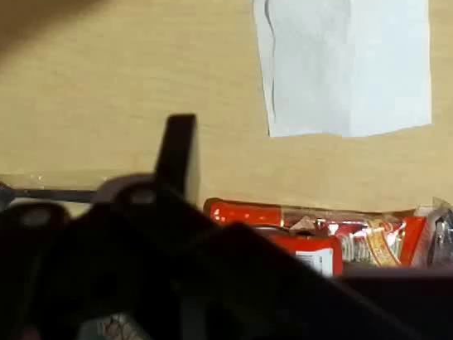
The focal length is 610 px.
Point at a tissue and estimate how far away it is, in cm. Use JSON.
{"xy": [348, 48], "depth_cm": 48.3}
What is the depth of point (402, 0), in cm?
46.5
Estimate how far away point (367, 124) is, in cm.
51.8
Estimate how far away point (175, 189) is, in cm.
12.6
